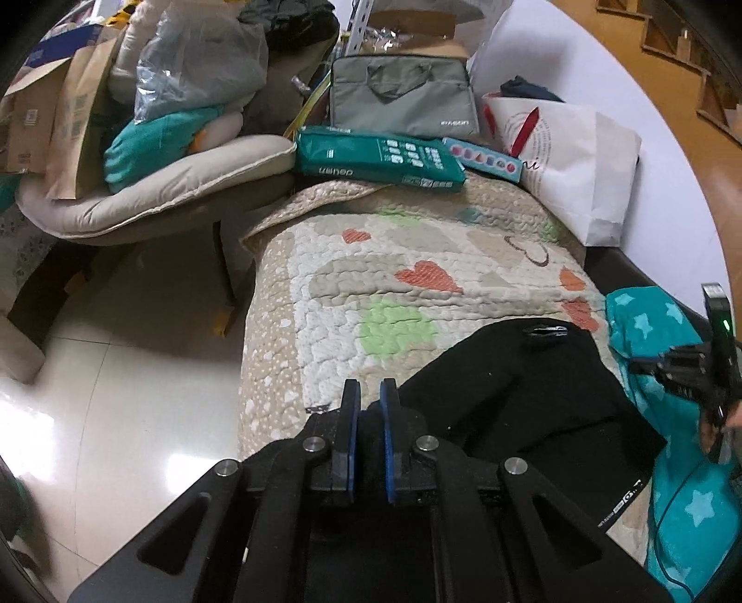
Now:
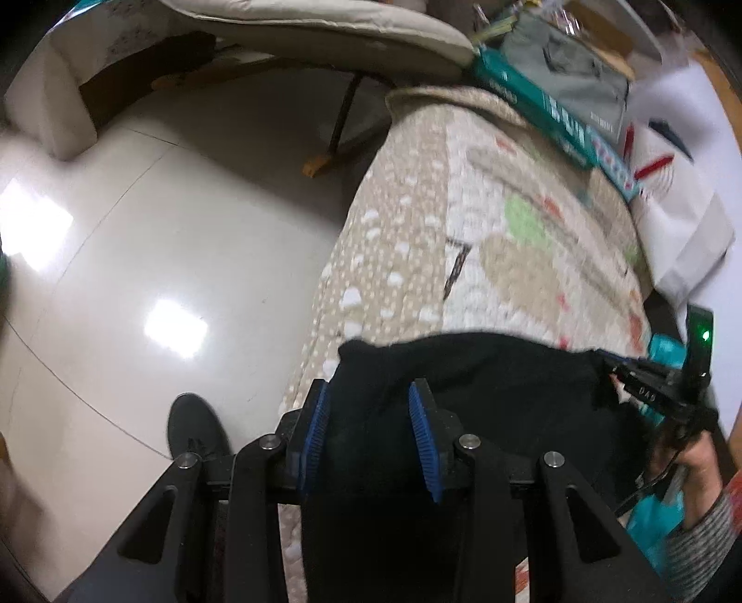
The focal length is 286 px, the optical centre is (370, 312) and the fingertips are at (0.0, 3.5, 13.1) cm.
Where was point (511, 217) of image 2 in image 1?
[370, 335]
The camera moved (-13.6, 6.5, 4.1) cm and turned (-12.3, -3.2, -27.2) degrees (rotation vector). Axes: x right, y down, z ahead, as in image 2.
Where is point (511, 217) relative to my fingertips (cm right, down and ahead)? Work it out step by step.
In image 1: (370, 335)
Lens distortion: too large to triangulate
Estimated depth: about 27.9 cm
Right of the camera: about 15.8 cm
Down from the camera: about -10.6 cm
Offset = (right, down, depth) - fingertips = (15.8, -10.6, 27.9) - (0.0, 3.5, 13.1) = (15.8, -14.1, 14.8) cm
Between the fingers? no
